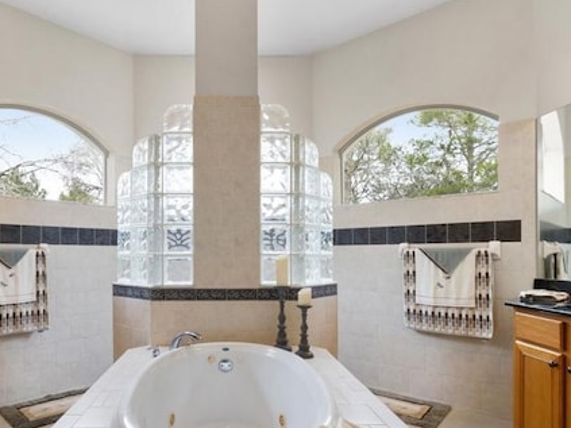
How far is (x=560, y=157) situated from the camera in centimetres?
269

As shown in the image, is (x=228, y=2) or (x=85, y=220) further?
(x=85, y=220)

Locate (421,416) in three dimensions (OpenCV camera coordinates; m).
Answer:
(0.92, 1.41, 2.72)

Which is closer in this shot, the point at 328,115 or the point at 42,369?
the point at 42,369

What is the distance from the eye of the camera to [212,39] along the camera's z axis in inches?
98.1

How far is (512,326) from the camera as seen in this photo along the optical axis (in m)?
2.82

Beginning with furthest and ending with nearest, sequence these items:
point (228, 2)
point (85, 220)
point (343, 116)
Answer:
1. point (343, 116)
2. point (85, 220)
3. point (228, 2)

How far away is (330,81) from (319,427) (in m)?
3.13

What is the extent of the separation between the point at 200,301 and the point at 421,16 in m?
2.80

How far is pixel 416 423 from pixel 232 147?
2.21 m

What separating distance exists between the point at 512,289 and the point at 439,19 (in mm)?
2076

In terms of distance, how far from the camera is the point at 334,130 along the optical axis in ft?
12.0

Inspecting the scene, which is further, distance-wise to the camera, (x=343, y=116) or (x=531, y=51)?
(x=343, y=116)

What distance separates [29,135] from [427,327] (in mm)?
3477

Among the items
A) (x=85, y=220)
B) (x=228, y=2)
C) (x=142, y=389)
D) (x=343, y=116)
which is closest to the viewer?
(x=142, y=389)

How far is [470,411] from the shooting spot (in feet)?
9.35

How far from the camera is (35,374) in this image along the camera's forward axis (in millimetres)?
2635

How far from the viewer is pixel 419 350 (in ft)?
10.2

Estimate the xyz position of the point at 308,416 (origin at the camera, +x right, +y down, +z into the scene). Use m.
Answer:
(0.09, 0.87, 1.61)

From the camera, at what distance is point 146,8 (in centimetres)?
292

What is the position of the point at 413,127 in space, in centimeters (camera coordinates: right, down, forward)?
(103, -71, 344)

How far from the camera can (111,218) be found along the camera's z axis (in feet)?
10.5

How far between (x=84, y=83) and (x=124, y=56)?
0.50 metres
